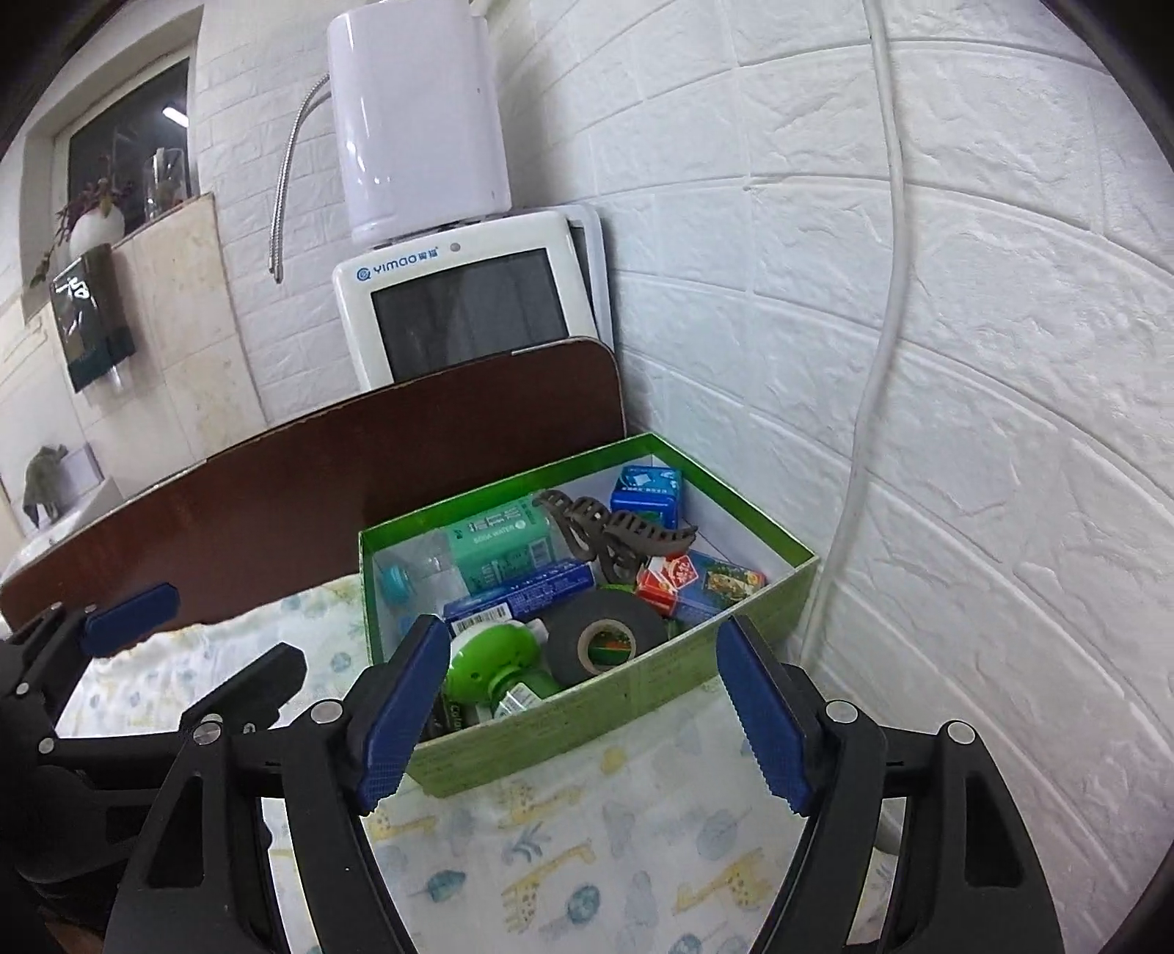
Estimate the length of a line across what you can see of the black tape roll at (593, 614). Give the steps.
Physical size ≈ 7.2 cm
Opposite edges: (545, 654), (651, 606)
Apparent size = √((651 - 545)² + (654 - 606)²) = 116 px
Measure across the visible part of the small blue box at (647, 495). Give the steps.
Physical size ≈ 5.3 cm
Opposite edges: (613, 492), (679, 499)
Apparent size = √((679 - 613)² + (499 - 492)²) = 66 px
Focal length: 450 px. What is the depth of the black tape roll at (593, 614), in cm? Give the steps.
Distance from the camera = focal length × physical size / apparent size = 450 × 7.2 / 116 = 27.9 cm
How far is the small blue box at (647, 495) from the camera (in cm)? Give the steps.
Distance from the camera = focal length × physical size / apparent size = 450 × 5.3 / 66 = 36.1 cm
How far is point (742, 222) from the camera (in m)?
0.218
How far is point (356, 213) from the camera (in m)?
0.311
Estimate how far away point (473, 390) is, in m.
0.339
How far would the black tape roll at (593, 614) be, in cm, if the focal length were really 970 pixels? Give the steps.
Distance from the camera = focal length × physical size / apparent size = 970 × 7.2 / 116 = 60.2 cm
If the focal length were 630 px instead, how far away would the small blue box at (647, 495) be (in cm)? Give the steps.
Distance from the camera = focal length × physical size / apparent size = 630 × 5.3 / 66 = 50.6 cm
